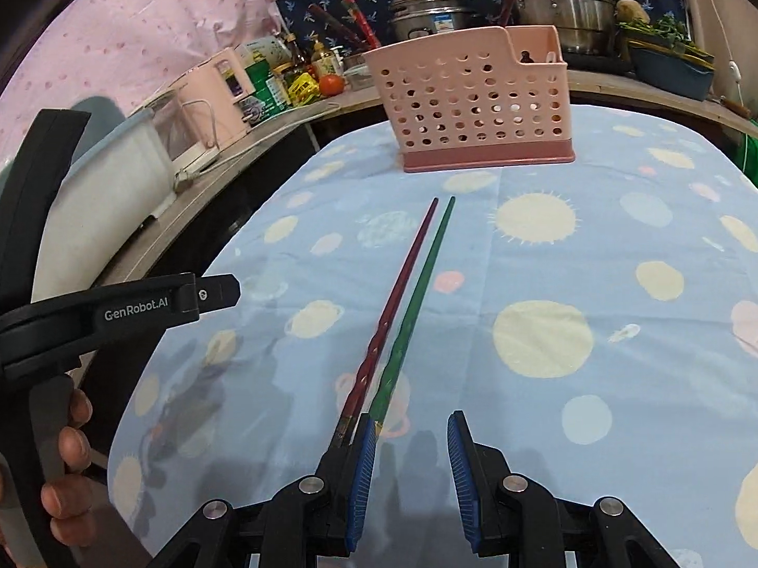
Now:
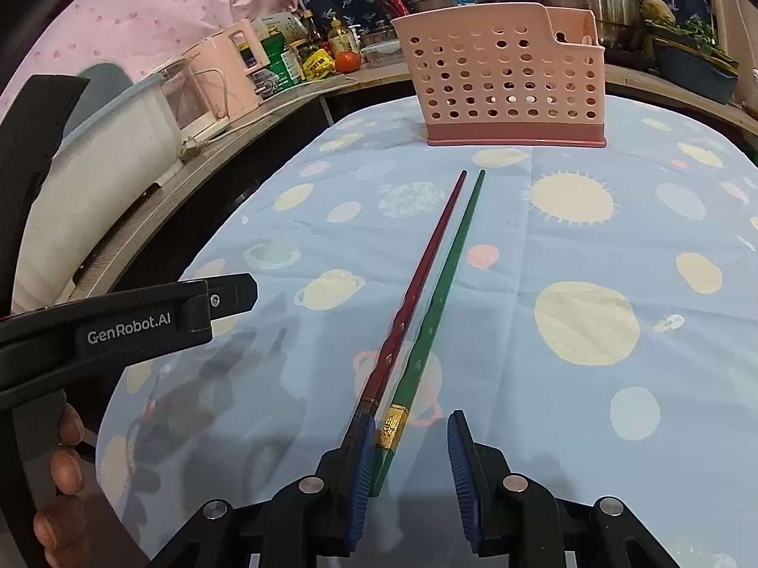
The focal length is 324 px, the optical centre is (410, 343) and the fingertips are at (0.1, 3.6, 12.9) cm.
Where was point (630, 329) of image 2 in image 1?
[584, 341]
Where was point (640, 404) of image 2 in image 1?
[592, 411]
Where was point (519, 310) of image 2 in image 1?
[480, 330]
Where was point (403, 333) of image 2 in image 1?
[377, 356]
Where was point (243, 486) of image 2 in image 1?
[240, 498]
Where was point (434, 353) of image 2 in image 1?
[404, 373]
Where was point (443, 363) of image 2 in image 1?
[411, 382]
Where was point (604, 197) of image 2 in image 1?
[568, 213]
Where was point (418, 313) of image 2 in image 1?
[390, 338]
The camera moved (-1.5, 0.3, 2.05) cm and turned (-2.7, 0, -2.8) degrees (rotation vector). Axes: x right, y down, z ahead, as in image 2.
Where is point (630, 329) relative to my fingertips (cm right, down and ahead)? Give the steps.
Match in image 1: (584, 341)
Lens distortion: too large to triangulate
Depth ~ 12.8 cm
Right of the camera ~ 10.4 cm
Down from the camera ~ -0.7 cm
From the fingertips = (right, down, depth) - fingertips = (10.4, -0.7, 12.8) - (0.1, 3.6, 12.9) = (10.3, -4.3, -0.1) cm
Would the fingertips close on that exact spot? no
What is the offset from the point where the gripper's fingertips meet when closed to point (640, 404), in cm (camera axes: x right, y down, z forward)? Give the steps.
Match in image 1: (592, 411)
Lens distortion: too large to triangulate
Depth ~ 10.9 cm
Right of the camera ~ 9.6 cm
Down from the camera ~ 2.5 cm
From the fingertips = (right, down, depth) - fingertips = (9.6, 2.5, 10.9) - (0.1, 3.6, 12.9) = (9.5, -1.1, -2.0) cm
Would the fingertips close on that exact spot? no
